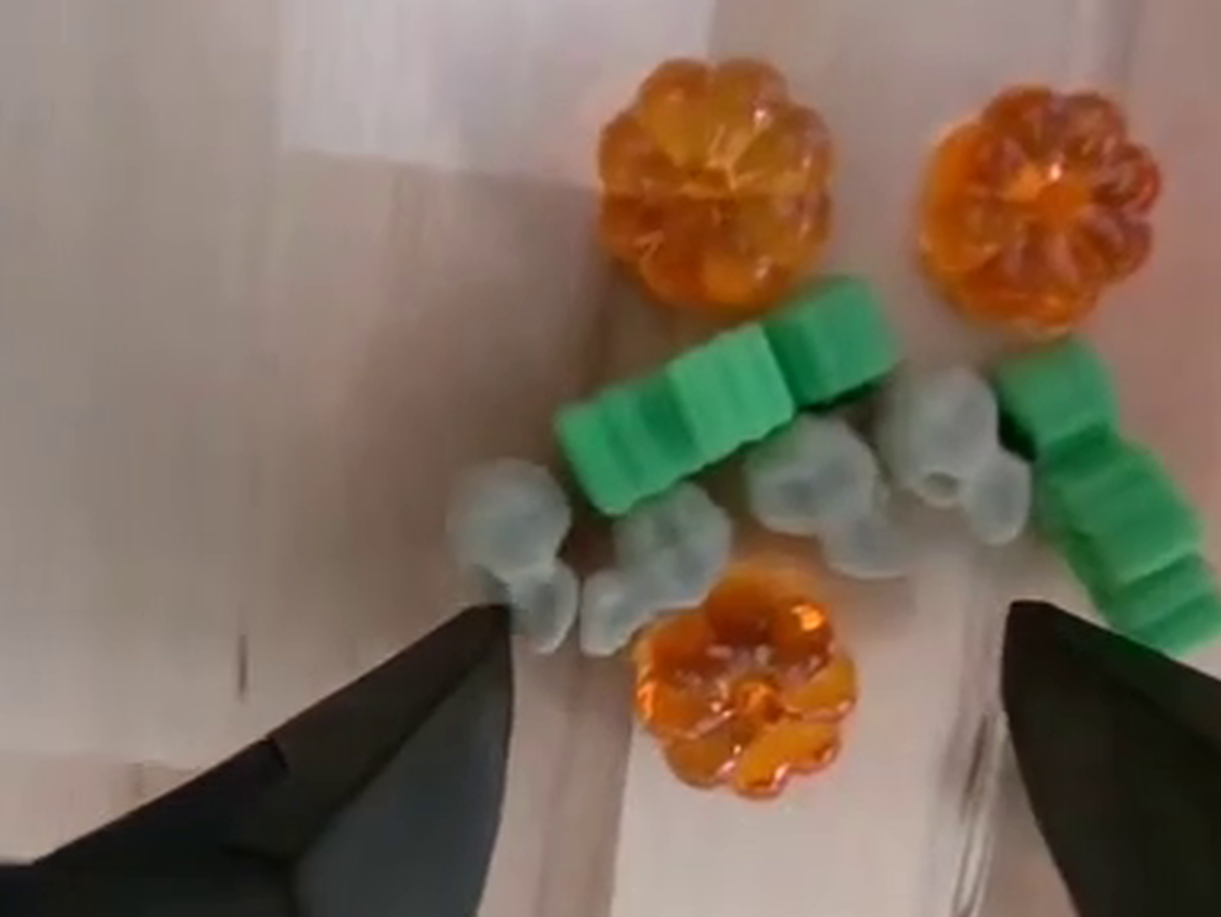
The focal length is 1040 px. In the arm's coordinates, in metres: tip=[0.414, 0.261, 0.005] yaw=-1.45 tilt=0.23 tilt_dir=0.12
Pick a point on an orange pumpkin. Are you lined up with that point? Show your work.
Orange pumpkin: pixel (741, 684)
Going straight down, the gripper lands at: (776, 639)
Gap right in the image: about -0.004 m
Gap up in the image: about -0.006 m
Image right, in the arm's axes = (cos(yaw), sin(yaw)) = (cos(-1.45), sin(-1.45)) = (0.121, -0.993)
Image up, in the arm's axes = (-sin(yaw), cos(yaw)) = (0.993, 0.121)
Move = gap right * image right + gap up * image up = -0.004 * (0.121, -0.993) + (-0.006) * (0.993, 0.121) = (-0.006, 0.003) m
Target = tip + move = (0.414, 0.261) + (-0.006, 0.003) = (0.408, 0.264) m
Length of the move = sqrt((-0.006)^2 + 0.003^2) = 0.007 m
Lined up (within 0.02 m)? 0.007 < 0.02, so yes
